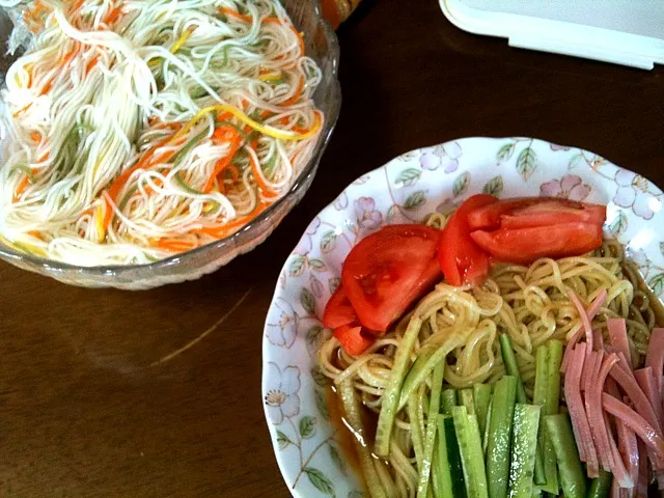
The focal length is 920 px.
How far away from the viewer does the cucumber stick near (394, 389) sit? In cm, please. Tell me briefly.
I'd say 44.3 centimeters.
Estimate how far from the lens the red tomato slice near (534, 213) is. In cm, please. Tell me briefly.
The red tomato slice near (534, 213) sits about 46.5 centimeters away.
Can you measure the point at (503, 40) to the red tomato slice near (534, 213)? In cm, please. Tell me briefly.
The distance is about 15.4 centimeters.
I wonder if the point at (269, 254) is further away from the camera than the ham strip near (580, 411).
yes
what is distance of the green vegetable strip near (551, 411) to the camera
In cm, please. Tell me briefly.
About 43.0 centimeters.
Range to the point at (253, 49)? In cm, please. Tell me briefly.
Roughly 51.2 centimeters.
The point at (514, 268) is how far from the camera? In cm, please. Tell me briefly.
Looks like 48.5 centimeters.
